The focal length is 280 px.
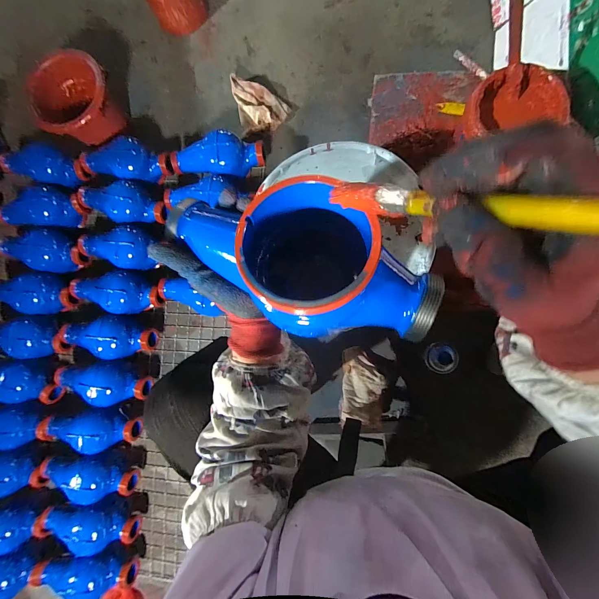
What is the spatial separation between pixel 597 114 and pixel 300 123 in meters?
0.635

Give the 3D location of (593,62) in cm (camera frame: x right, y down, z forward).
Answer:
(55.5, -44.7, 53.5)

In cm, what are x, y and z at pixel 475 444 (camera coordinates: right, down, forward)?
(41.7, 34.4, 67.1)

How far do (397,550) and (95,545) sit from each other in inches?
33.67

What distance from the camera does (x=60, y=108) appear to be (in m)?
0.755

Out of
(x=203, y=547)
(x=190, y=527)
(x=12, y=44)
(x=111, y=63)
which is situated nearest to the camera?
(x=203, y=547)

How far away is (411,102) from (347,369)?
618mm

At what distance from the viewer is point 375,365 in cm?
74.0

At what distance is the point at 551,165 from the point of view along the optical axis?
112mm

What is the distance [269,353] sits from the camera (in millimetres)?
318

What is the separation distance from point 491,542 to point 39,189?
1.176 m

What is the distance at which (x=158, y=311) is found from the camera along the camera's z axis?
2.933ft

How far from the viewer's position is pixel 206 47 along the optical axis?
0.864 meters

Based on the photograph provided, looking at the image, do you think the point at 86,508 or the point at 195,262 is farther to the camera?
the point at 86,508

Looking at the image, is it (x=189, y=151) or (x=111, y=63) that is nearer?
(x=189, y=151)

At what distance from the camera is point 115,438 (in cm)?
74.6

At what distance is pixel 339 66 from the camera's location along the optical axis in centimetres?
79.5

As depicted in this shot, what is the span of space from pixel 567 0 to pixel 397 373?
0.887 m

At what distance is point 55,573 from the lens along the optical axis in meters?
0.733

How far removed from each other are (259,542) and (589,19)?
3.285 ft

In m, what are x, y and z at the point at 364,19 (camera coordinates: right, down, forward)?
(0.179, -0.773, 0.782)

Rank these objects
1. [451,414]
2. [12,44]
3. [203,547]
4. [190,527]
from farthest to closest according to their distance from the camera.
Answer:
[12,44], [451,414], [190,527], [203,547]

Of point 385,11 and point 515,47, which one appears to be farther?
point 385,11
